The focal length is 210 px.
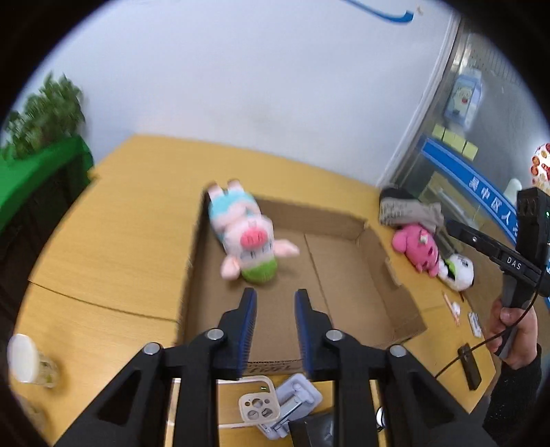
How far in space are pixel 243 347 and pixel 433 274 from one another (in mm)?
807

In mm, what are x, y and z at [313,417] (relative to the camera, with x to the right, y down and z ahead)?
(54, 262, 223)

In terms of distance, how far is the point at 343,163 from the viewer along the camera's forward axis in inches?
39.43

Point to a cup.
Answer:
(30, 361)

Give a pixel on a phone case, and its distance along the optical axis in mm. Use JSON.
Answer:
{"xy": [255, 402], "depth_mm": 218}

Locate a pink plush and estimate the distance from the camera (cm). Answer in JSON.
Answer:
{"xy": [417, 247], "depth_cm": 59.5}

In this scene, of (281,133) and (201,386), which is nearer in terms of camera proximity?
(201,386)

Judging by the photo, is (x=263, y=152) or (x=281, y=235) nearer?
(x=281, y=235)

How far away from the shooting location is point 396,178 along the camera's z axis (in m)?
1.061

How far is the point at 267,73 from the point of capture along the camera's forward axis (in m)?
0.660

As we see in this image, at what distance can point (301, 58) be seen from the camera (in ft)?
2.036

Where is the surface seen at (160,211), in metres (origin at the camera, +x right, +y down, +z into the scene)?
(-0.266, -0.060, 0.434)

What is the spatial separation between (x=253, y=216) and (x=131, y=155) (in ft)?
1.887

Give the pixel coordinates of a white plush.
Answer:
[458,271]

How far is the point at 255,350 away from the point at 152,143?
0.813 metres

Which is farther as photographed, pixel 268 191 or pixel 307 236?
pixel 268 191

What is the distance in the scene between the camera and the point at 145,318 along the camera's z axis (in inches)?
10.37

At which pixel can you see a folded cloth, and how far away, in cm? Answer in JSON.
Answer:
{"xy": [409, 209], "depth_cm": 70.9}

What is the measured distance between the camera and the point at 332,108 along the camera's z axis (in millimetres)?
795

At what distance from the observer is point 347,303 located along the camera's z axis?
0.414 m

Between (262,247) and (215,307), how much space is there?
0.125 metres

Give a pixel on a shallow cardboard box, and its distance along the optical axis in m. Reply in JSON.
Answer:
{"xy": [347, 285], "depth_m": 0.451}

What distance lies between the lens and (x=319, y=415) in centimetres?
22.8
